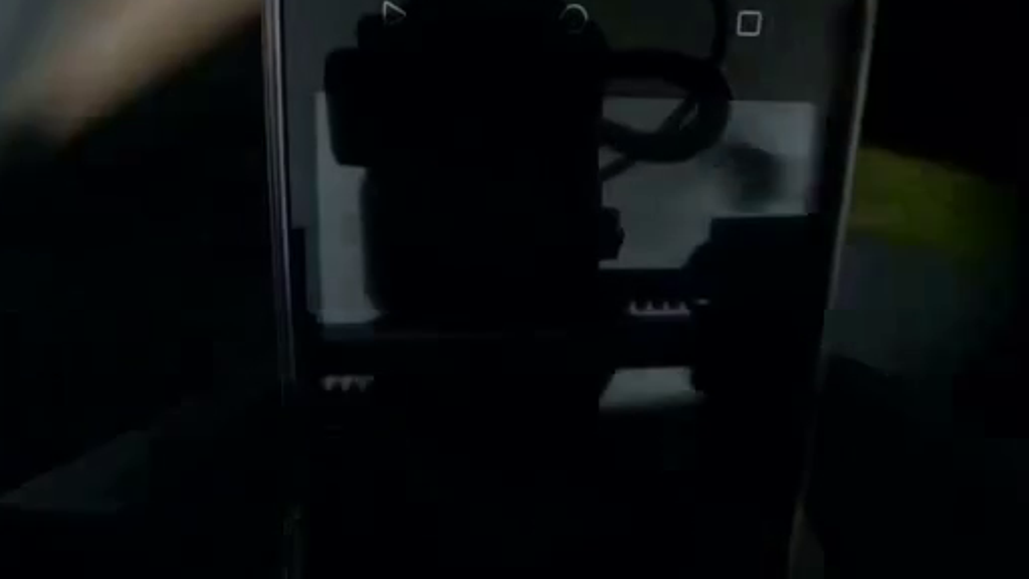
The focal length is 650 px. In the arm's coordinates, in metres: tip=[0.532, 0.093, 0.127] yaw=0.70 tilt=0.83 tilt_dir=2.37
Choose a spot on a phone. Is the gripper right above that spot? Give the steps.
Phone: at (571, 294)
Where the gripper would land: (536, 367)
Error right in the image ≈ 0.005 m
Error up in the image ≈ 0.001 m
Image right, in the arm's axes = (cos(yaw), sin(yaw)) = (cos(0.70), sin(0.70)) = (0.765, 0.644)
Image up, in the arm's axes = (-sin(yaw), cos(yaw)) = (-0.644, 0.765)
Move = error right · image right + error up · image up = 0.005 · (0.765, 0.644) + 0.001 · (-0.644, 0.765) = (0.003, 0.004) m
Goal = tip + move = (0.532, 0.093) + (0.003, 0.004) = (0.535, 0.097) m
Distance to move = √(0.003² + 0.004²) = 0.005 m
Lined up (within 0.02 m)? 0.005 < 0.02, so yes
